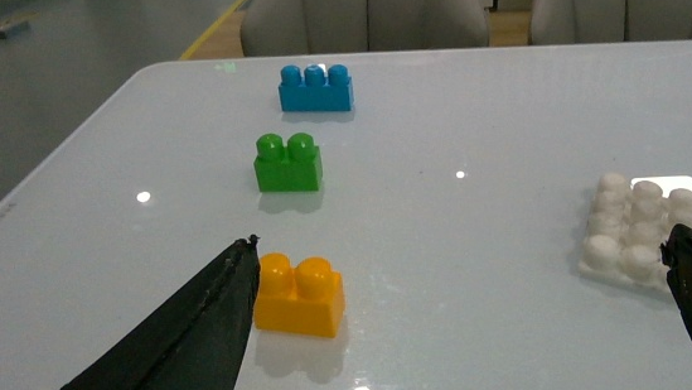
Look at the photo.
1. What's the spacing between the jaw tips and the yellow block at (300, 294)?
0.295 meters.
